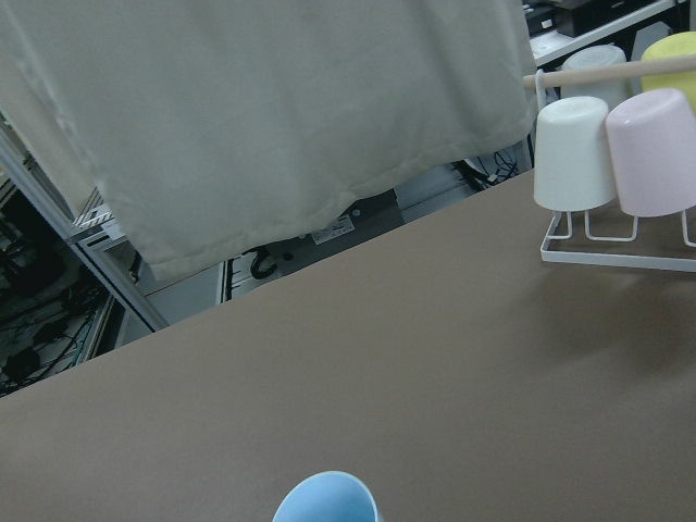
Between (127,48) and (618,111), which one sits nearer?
(618,111)

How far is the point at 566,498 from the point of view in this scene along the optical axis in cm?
35.7

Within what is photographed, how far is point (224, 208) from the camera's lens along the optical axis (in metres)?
1.223

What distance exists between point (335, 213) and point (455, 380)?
83.8 centimetres

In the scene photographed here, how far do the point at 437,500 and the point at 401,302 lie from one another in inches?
8.92

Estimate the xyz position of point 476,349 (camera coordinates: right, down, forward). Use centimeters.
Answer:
(12.2, 8.2, 48.3)

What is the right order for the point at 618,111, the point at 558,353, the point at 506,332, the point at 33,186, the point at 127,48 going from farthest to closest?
1. the point at 33,186
2. the point at 127,48
3. the point at 506,332
4. the point at 558,353
5. the point at 618,111

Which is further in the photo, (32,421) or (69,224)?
(69,224)

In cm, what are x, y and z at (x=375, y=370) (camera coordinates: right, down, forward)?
(2.7, 10.7, 51.0)

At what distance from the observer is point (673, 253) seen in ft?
1.561

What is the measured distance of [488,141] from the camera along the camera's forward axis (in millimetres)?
1203

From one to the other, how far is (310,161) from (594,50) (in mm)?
772

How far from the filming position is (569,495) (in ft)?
1.173

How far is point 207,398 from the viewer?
1.880 ft

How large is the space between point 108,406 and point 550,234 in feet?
1.849

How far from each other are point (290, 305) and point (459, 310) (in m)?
0.221

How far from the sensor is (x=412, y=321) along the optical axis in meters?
0.541

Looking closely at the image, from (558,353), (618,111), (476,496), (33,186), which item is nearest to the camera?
(476,496)

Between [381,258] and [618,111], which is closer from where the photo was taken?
[618,111]

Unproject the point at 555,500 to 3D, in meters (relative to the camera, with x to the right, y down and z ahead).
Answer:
(0.147, 0.168, 0.359)

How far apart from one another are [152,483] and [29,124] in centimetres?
108.7

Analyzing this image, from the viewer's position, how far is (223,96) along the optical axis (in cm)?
109.5

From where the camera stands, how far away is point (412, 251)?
24.76 inches
